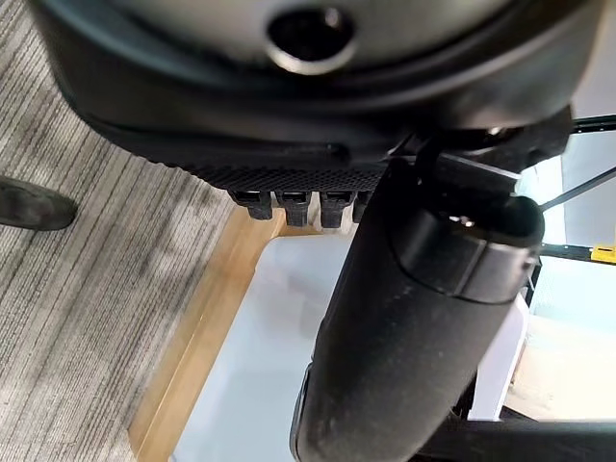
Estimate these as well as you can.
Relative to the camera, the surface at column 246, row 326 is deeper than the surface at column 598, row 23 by 15.0 in.
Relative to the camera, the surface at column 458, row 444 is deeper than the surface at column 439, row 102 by 1.4 in.
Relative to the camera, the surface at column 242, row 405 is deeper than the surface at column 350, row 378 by 11.6 in.
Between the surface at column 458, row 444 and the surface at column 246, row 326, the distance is 14.7 in.
